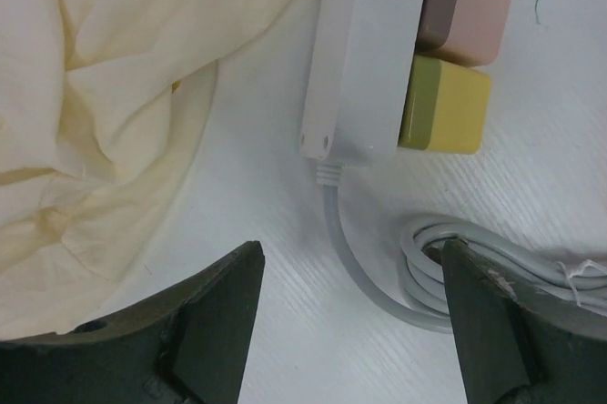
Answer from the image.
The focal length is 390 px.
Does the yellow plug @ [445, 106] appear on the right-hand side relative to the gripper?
Yes.
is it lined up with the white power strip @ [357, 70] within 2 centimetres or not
No.
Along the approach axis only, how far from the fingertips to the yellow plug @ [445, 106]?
~6.4 centimetres.
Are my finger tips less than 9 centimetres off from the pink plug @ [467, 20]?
No.
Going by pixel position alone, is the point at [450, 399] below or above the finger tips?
Below.
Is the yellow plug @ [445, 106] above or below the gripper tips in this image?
Above.
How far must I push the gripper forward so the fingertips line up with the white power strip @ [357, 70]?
~5.9 centimetres.
